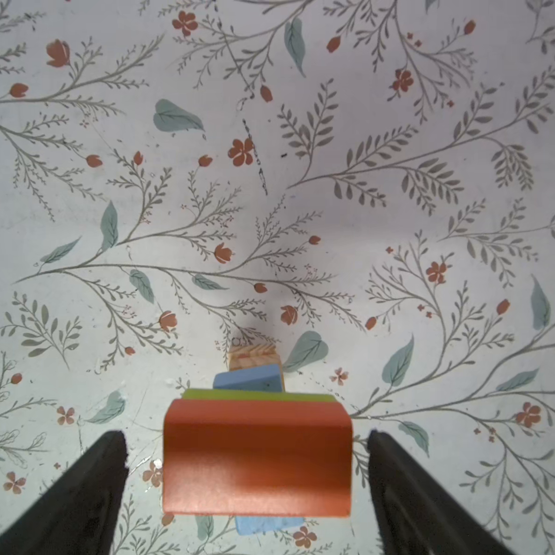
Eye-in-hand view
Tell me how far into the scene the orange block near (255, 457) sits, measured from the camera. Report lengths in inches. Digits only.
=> 3.8
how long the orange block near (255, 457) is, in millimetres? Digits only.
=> 58
